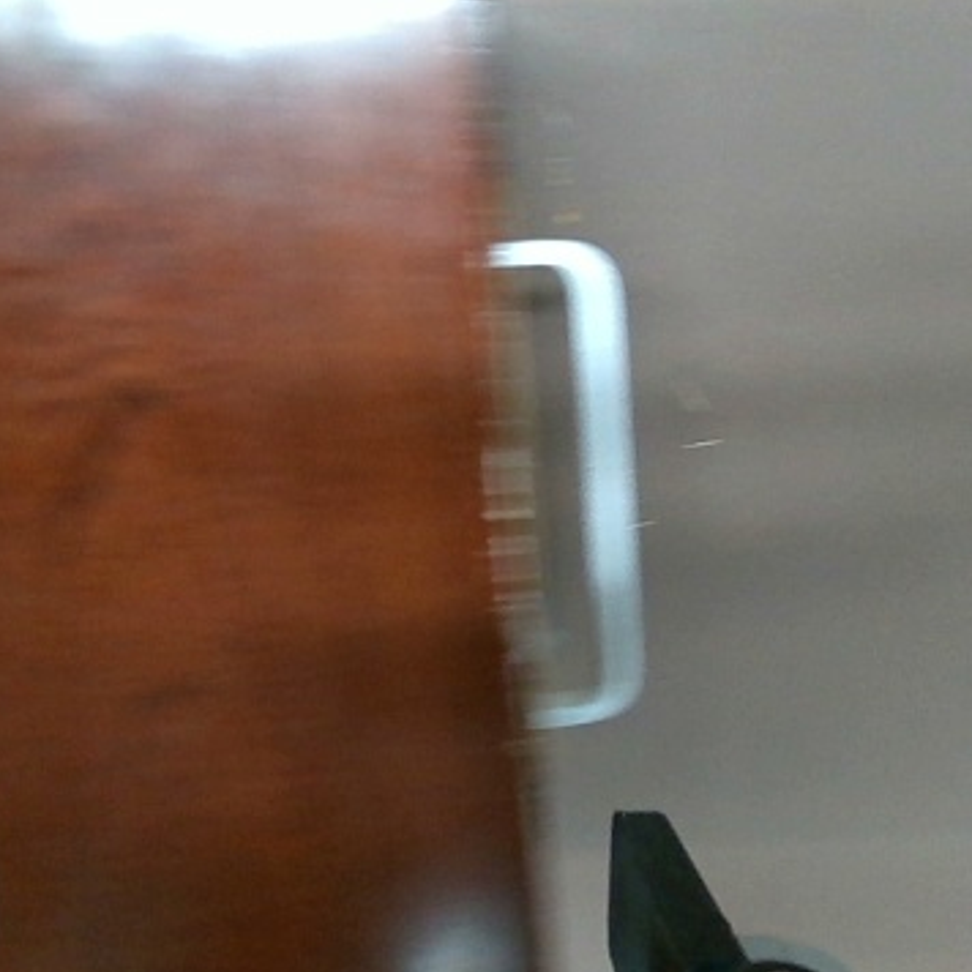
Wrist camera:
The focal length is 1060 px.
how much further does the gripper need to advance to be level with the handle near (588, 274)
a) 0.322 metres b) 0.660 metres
a

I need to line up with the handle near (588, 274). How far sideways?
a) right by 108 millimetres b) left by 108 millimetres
a

